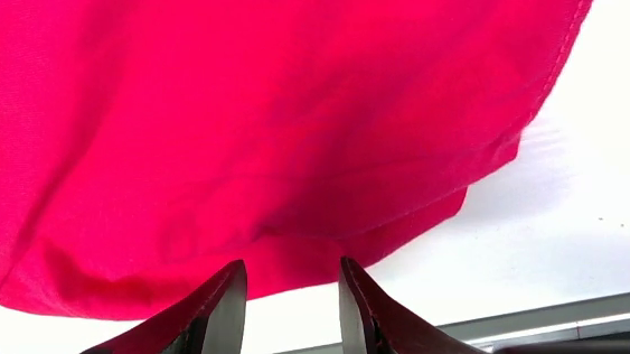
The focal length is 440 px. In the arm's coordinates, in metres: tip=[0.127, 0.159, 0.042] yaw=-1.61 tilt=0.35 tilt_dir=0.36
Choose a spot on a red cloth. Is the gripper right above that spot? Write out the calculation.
Red cloth: pixel (169, 110)
Spot straight below the gripper: (297, 252)
Offset right in the image ~ -0.038 m
Offset up in the image ~ 0.052 m
Image right, in the arm's axes = (cos(yaw), sin(yaw)) = (cos(-1.61), sin(-1.61)) = (-0.039, -0.999)
Image up, in the arm's axes = (-sin(yaw), cos(yaw)) = (0.999, -0.039)
Move = offset right * image right + offset up * image up = -0.038 * (-0.039, -0.999) + 0.052 * (0.999, -0.039) = (0.053, 0.036) m
New position = tip + move = (0.127, 0.159) + (0.053, 0.036) = (0.180, 0.195) m
Distance to move = sqrt(0.053**2 + 0.036**2) = 0.064 m
Lined up (within 0.02 m)? 0.064 >= 0.02, so no
